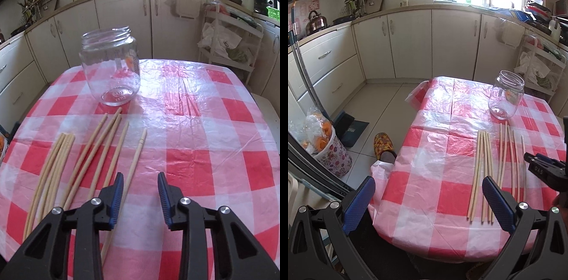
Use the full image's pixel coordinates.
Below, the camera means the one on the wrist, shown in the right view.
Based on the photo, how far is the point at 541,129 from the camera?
29.8cm

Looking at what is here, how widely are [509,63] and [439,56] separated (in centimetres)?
59.9

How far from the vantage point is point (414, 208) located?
7.36 inches

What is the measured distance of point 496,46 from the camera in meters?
0.74

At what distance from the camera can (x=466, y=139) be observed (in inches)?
10.94

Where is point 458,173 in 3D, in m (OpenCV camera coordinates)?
(0.054, 0.061, 0.229)

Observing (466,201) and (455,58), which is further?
(455,58)

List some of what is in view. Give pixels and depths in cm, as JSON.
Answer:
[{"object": "patterned slipper", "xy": [383, 146], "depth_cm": 65.3}, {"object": "floral bin", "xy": [332, 153], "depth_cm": 53.2}]

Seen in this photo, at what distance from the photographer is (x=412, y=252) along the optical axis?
152 mm

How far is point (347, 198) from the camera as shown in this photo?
0.07 metres

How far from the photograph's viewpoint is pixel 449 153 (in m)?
0.26

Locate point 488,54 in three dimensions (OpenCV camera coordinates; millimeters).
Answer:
(485, -687, 828)

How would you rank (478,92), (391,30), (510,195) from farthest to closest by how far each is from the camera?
(391,30) > (478,92) > (510,195)

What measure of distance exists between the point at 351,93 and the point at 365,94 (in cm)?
15.2

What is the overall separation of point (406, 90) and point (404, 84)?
4.60 inches

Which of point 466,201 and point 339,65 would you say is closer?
point 466,201

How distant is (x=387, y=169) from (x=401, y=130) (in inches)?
23.62

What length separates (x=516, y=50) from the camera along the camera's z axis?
0.69 m
